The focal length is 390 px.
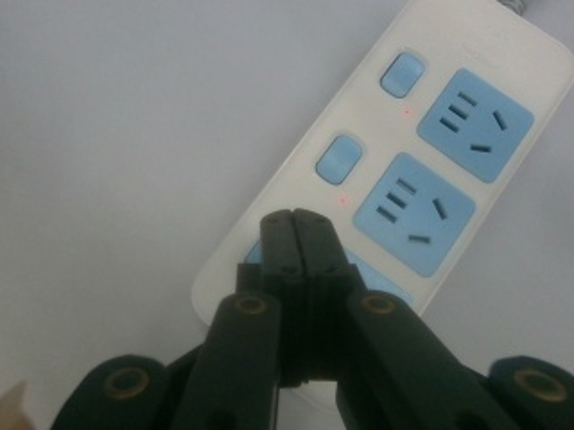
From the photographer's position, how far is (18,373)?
0.489ft

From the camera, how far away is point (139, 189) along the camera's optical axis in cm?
16.5

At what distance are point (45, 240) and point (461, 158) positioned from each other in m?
0.170

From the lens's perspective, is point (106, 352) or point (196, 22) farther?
point (196, 22)

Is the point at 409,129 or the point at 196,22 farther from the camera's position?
the point at 196,22

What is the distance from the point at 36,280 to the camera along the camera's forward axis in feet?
0.509

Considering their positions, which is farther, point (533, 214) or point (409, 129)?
point (533, 214)

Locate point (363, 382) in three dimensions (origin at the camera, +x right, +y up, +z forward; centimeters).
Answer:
(1.3, -2.8, 6.6)

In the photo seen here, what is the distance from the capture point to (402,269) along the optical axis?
14.1cm

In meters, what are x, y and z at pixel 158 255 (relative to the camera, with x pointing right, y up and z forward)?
(-0.055, -0.017, 0.162)

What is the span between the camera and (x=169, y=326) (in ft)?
0.518

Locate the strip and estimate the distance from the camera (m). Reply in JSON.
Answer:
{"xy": [451, 135], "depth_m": 0.150}

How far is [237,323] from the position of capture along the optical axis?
0.222 ft

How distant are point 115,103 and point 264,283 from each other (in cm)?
13.1

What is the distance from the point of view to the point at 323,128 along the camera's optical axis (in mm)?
147

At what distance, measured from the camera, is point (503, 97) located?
0.507ft

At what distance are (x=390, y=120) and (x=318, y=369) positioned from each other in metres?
0.100

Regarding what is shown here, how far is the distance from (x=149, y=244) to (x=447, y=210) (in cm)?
11.8
